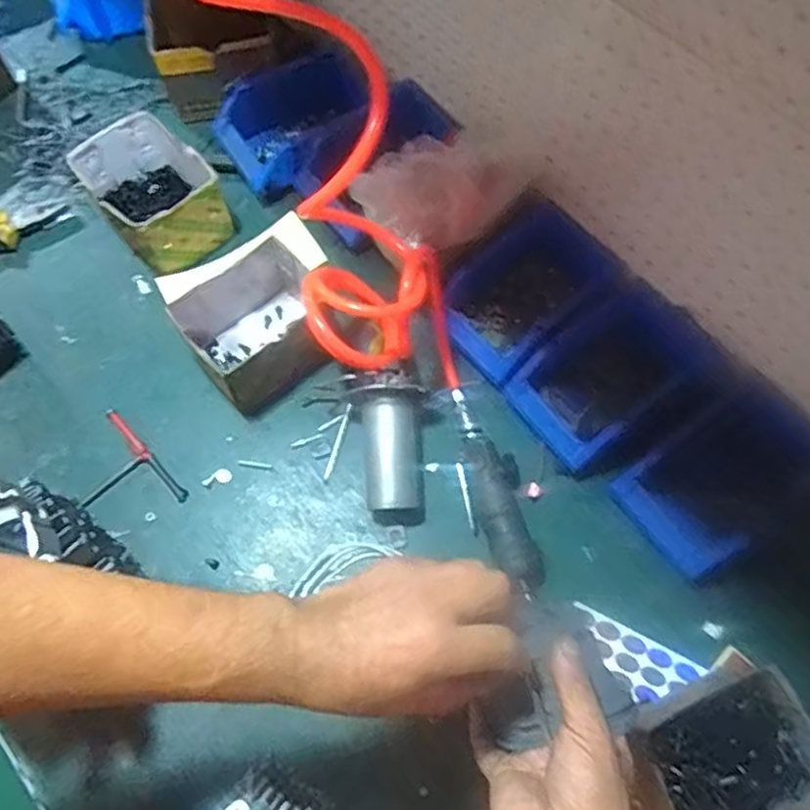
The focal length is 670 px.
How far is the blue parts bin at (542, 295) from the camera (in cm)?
72.3
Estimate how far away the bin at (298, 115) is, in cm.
81.3
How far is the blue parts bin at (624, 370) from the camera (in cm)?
69.6
